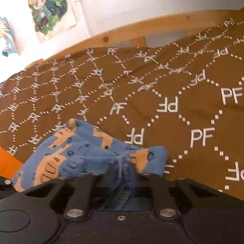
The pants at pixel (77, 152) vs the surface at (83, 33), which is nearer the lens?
pants at pixel (77, 152)
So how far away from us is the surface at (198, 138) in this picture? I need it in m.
0.179
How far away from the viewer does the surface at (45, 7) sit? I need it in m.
0.538
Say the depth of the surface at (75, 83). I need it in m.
0.456
